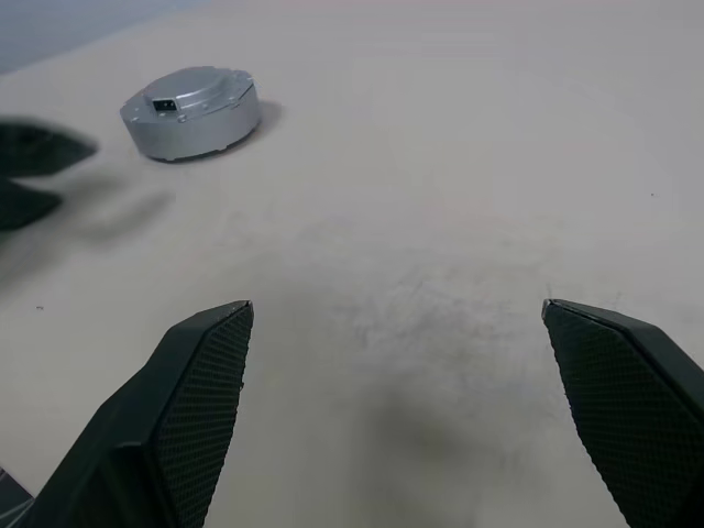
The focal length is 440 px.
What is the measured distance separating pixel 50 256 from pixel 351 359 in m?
0.174

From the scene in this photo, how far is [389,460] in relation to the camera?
0.130 metres

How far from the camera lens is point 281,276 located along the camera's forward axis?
19.4cm

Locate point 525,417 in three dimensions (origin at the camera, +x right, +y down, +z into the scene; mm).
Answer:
(56, 48, 134)

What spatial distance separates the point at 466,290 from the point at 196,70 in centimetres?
23.9

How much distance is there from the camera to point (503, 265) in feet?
0.593

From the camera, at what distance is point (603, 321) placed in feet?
0.267

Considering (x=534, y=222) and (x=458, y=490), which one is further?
(x=534, y=222)

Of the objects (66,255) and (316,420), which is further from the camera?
(66,255)

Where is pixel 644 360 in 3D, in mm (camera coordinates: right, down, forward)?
(48, 16, 70)

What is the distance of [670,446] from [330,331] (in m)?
0.119

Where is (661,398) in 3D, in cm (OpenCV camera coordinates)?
(4.8, 2.1, 6.5)

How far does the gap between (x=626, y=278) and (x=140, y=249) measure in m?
0.220

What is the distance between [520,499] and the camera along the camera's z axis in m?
0.116

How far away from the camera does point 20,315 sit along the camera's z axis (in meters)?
0.196

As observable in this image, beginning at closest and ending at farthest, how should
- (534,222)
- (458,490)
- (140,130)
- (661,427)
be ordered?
1. (661,427)
2. (458,490)
3. (534,222)
4. (140,130)

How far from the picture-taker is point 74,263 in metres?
0.218

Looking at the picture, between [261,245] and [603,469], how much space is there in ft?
0.540

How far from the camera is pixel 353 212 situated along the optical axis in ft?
0.714

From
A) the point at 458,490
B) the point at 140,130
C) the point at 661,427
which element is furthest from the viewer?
the point at 140,130

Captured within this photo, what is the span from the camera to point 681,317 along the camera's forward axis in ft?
0.495

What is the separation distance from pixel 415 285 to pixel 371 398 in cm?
5.4
